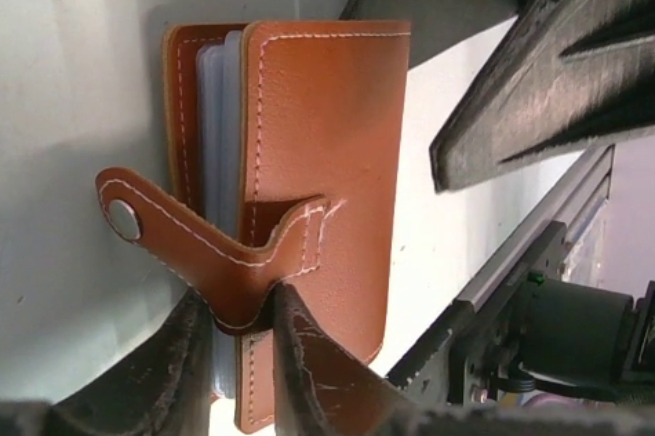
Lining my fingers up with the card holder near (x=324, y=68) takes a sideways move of 2 centimeters to the right.
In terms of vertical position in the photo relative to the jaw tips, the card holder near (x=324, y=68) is further up.
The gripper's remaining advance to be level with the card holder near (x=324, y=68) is 3 centimeters.
